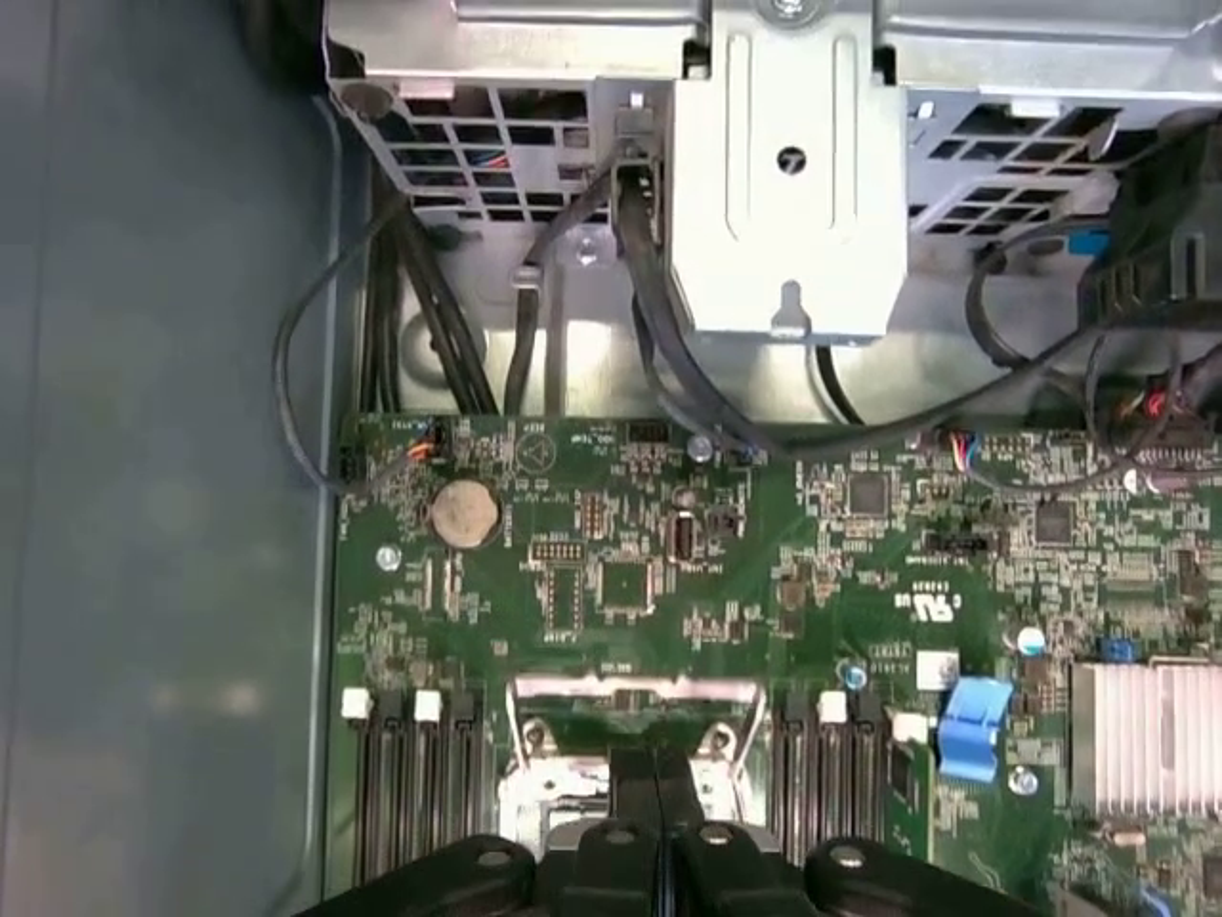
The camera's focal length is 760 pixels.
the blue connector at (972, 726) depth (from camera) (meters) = 0.23
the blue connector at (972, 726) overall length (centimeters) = 3
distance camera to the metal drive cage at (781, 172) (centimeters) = 15
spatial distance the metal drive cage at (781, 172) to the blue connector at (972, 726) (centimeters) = 17
